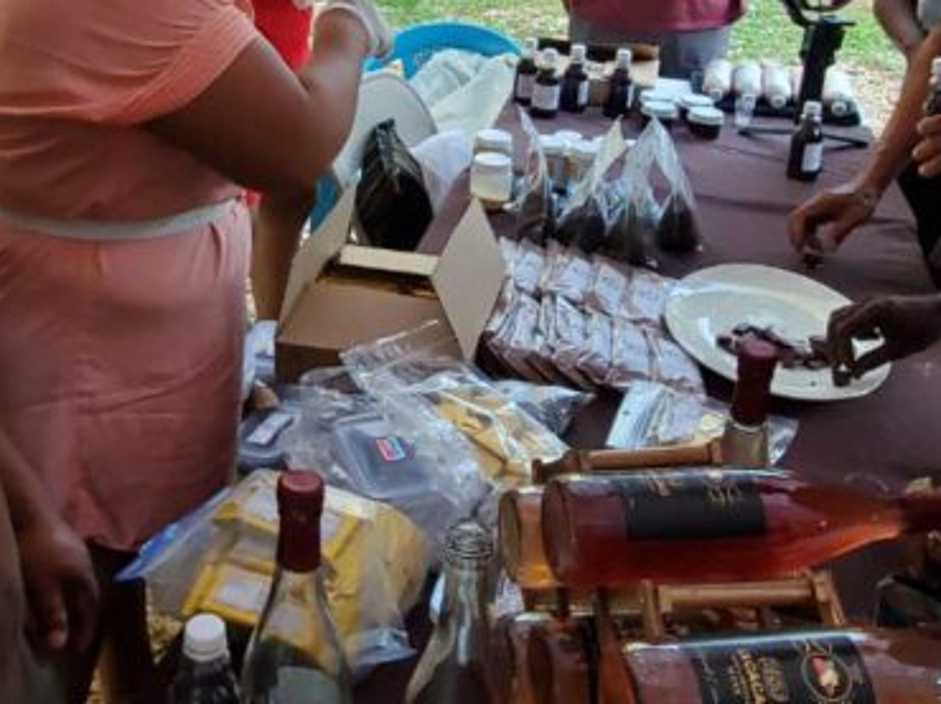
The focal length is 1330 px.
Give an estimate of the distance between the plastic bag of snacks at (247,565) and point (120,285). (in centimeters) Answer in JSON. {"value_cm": 41.4}
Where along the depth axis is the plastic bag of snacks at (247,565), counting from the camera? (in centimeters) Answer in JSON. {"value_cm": 101.4}
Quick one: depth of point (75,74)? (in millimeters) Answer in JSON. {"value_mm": 1247}
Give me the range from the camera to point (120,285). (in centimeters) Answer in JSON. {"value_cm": 134.9}
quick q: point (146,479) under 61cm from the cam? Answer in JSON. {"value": false}
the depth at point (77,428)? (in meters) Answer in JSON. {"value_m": 1.347}
